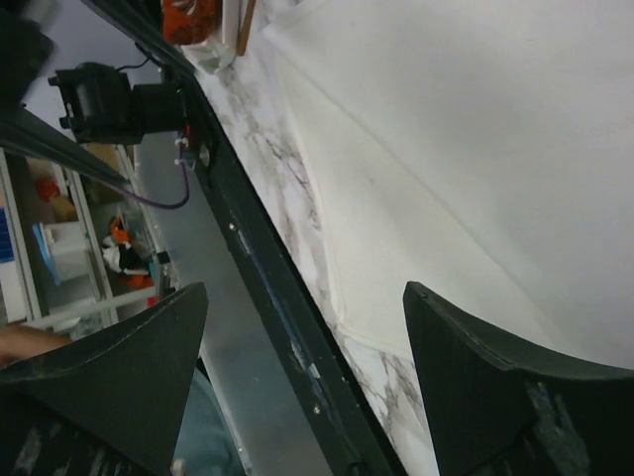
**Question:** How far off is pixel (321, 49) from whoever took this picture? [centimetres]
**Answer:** Around 26.9 cm

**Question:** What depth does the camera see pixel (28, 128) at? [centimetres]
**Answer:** Around 16.9 cm

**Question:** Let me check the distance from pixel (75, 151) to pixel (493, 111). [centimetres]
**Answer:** Around 19.4 cm

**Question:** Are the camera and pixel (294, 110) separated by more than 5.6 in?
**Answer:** Yes

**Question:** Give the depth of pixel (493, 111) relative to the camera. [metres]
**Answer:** Around 0.178 m

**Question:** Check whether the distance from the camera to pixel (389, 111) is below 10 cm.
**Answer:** No

